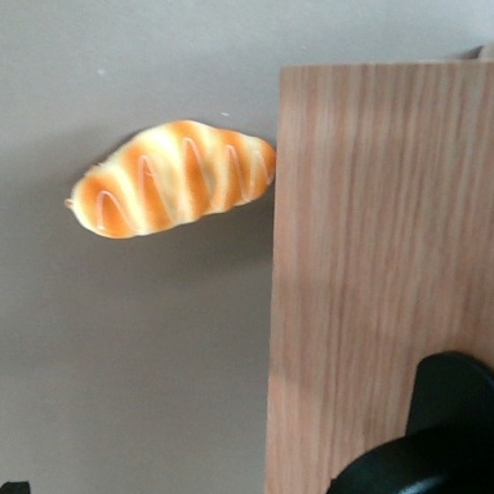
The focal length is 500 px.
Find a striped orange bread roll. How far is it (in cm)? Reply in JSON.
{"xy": [170, 179], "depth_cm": 29.8}
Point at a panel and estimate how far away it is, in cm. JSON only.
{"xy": [440, 219], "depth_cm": 12.0}
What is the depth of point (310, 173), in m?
0.162
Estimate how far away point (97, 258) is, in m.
0.341
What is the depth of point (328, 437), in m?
0.173
